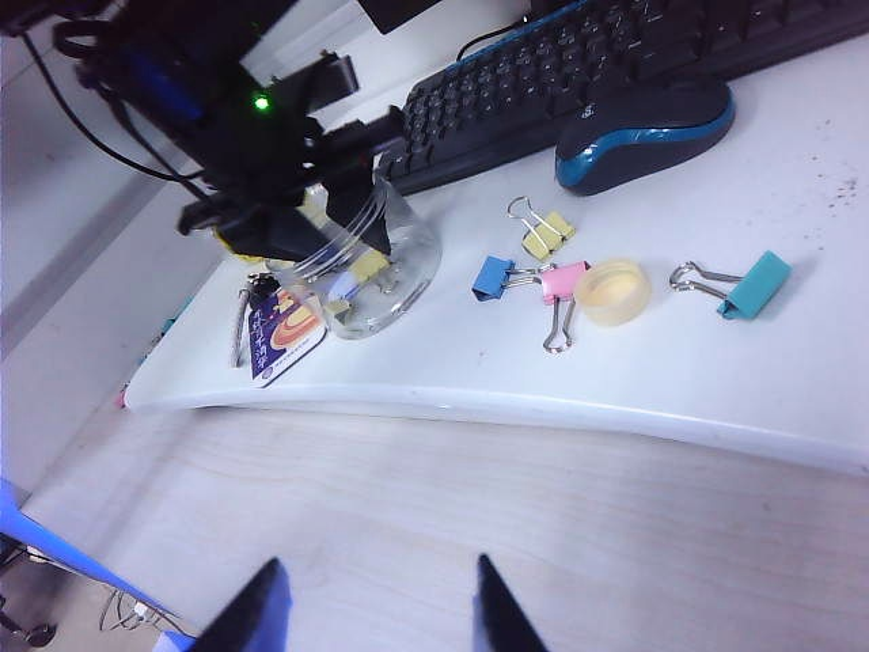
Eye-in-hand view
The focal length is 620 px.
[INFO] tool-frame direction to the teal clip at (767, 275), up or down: down
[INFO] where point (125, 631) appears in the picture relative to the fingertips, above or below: below
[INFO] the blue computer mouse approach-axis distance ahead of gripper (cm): 26.1
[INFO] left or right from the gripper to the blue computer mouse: right
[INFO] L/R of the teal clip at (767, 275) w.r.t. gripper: right
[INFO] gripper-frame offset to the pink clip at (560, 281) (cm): 6.4 to the right / 6.2 down / 21.5 forward
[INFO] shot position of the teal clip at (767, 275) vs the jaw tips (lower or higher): higher
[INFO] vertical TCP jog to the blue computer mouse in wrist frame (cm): 0.4 up
